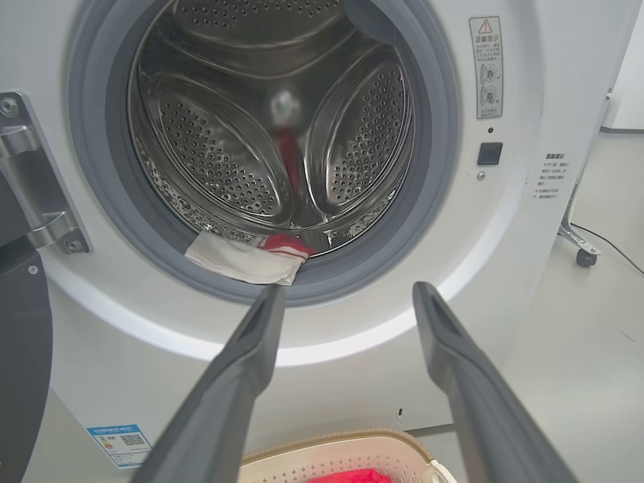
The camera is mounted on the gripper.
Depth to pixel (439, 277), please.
~36.7 centimetres
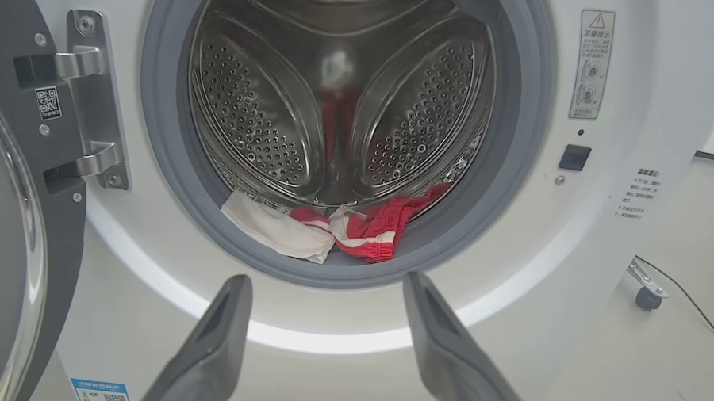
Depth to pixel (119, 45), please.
~29.3 centimetres
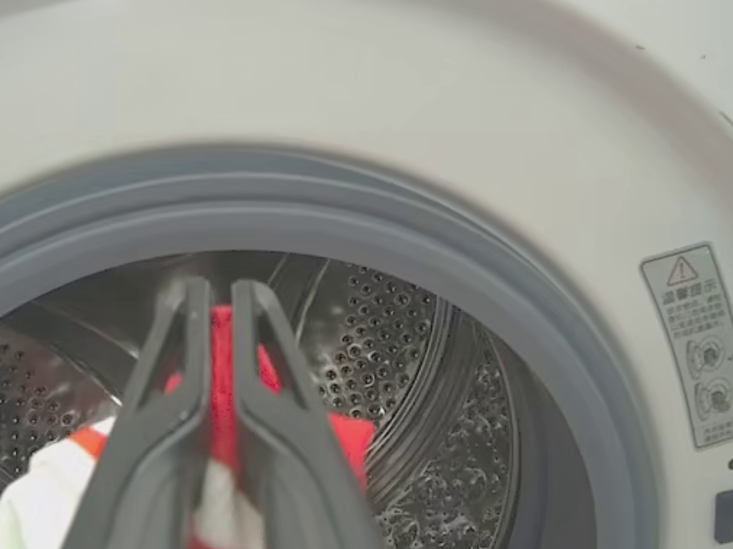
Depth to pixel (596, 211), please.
~25.1 centimetres
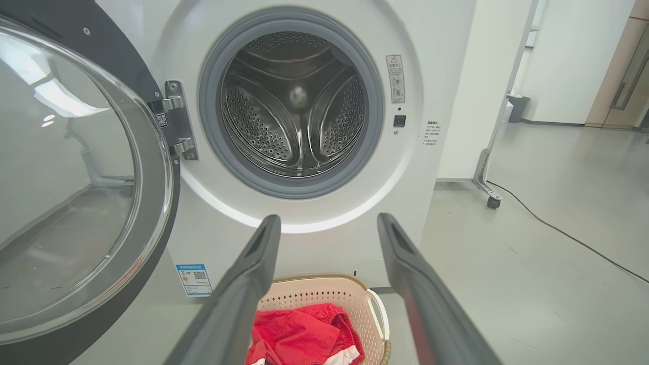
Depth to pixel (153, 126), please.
~29.3 centimetres
